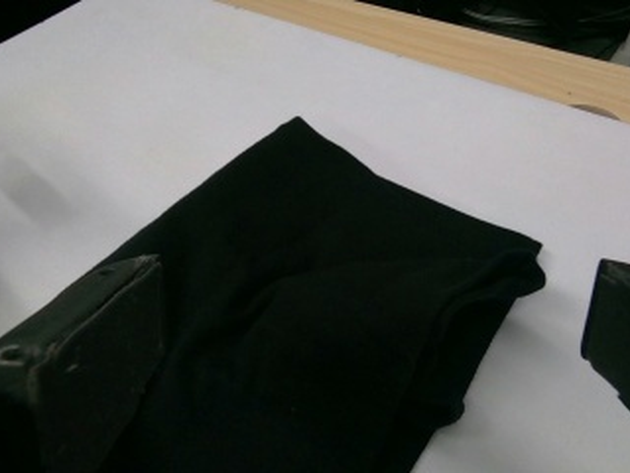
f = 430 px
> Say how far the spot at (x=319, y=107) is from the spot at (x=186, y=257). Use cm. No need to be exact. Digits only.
16
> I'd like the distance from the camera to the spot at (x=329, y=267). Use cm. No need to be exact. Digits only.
22
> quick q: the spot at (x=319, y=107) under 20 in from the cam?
Yep.
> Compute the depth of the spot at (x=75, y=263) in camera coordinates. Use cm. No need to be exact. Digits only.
27
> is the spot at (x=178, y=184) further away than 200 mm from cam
Yep.
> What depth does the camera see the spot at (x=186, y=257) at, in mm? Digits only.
222
